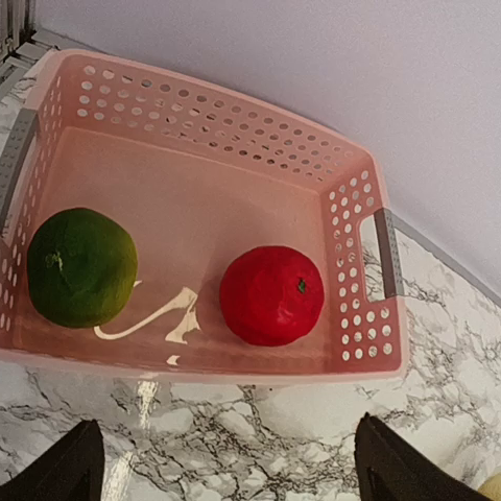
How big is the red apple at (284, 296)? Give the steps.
Actual span ≈ 7.4 cm
Opposite edges: (220, 296), (324, 296)
Span in the image = 324 − 220 = 104 px
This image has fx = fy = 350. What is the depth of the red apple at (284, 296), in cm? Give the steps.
Depth = focal length × actual span / span in the image = 350 × 7.4 / 104 = 24.9 cm
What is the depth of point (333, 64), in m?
0.293
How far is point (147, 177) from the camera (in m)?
0.291
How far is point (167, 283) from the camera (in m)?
0.270
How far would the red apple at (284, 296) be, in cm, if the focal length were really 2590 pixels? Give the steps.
Depth = focal length × actual span / span in the image = 2590 × 7.4 / 104 = 184.3 cm
